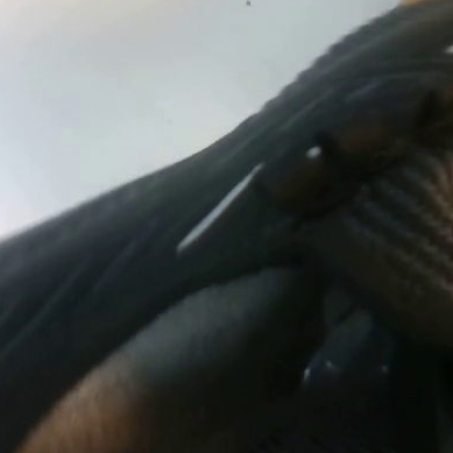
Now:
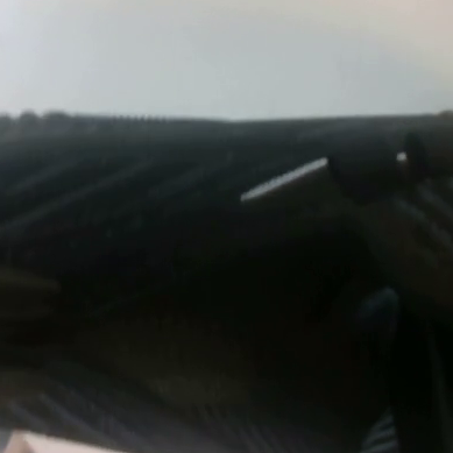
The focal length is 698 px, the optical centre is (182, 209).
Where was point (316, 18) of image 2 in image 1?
[151, 148]
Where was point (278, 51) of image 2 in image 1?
[128, 178]
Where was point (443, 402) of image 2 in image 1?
on the gripper
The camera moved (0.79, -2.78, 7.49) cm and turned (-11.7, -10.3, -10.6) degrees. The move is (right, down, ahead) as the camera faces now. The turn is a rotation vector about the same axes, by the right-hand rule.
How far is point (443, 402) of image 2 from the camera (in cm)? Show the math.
Match in image 1: it moves with the camera, so can't triangulate
Depth ≈ 8.3 cm
